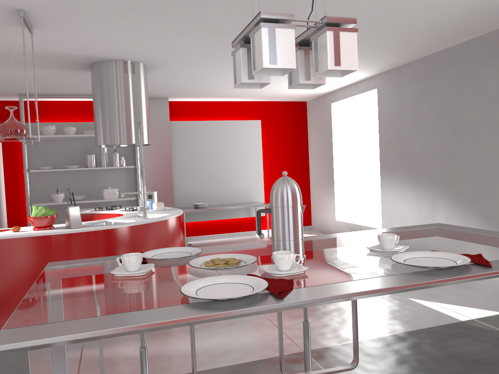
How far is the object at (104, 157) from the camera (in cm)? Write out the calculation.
Endpoints: (103, 146), (104, 167)
Real size ≈ 33.5 cm
Size in the image = √((104 - 103)² + (167 - 146)²) = 21 px
Focal length ≈ 430 px
Depth = focal length × real size / size in the image = 430 × 33.5 / 21 = 686.0 cm
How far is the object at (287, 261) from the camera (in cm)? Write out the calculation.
Endpoints: (272, 257), (301, 257)
Real size ≈ 8.4 cm
Size in the image = 301 - 272 = 29 px
Depth = focal length × real size / size in the image = 430 × 8.4 / 29 = 124.6 cm
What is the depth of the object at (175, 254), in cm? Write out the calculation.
Endpoints: (142, 254), (201, 251)
Real size ≈ 20.9 cm
Size in the image = √((201 - 142)² + (254 - 251)²) = 59 px
Depth = focal length × real size / size in the image = 430 × 20.9 / 59 = 152.3 cm
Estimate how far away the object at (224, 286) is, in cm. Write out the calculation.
Endpoints: (180, 287), (267, 287)
Real size ≈ 21.3 cm
Size in the image = 267 - 180 = 87 px
Depth = focal length × real size / size in the image = 430 × 21.3 / 87 = 105.3 cm
